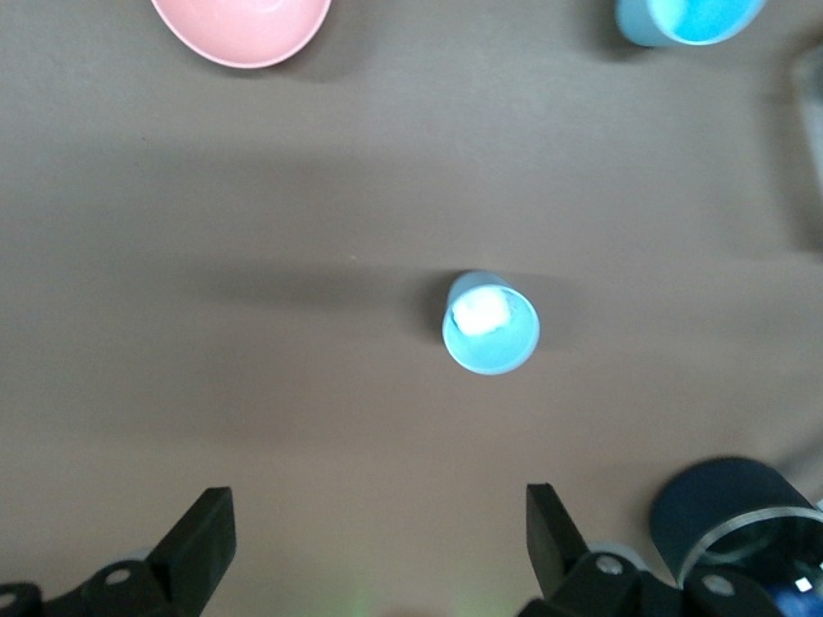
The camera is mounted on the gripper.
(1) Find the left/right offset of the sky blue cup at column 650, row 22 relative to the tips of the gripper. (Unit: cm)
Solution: right 17.9 cm
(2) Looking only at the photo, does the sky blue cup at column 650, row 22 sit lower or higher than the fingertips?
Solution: higher
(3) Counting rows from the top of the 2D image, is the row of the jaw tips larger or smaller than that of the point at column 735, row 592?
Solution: smaller
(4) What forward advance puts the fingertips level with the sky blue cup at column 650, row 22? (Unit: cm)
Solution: about 21.1 cm
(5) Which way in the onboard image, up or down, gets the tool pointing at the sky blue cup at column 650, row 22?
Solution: up
